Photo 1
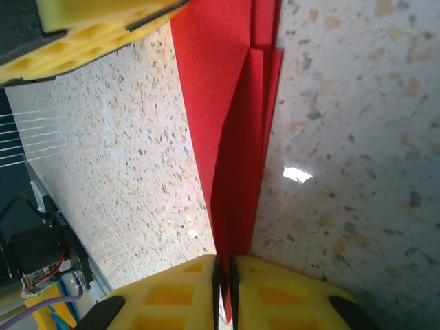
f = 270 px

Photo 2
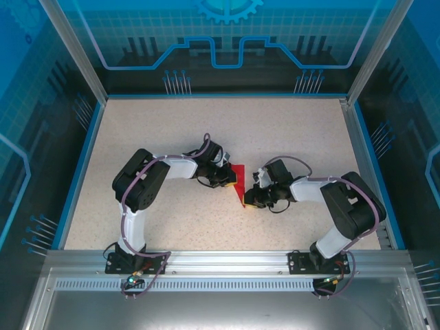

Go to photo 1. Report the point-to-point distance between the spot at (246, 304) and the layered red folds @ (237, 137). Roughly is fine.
Close to 4 cm.

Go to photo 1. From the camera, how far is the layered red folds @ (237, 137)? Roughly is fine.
The camera is 8 cm from the layered red folds @ (237, 137).

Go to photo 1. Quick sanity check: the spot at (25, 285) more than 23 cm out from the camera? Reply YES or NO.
YES

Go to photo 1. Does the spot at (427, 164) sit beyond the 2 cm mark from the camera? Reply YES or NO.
YES

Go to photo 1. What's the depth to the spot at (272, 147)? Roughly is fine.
The depth is 7 cm.

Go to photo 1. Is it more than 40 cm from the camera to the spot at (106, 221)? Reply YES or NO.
NO

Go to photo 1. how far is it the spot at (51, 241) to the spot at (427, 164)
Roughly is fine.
My estimate is 46 cm.

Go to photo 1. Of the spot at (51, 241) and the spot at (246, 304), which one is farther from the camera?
The more distant is the spot at (51, 241).

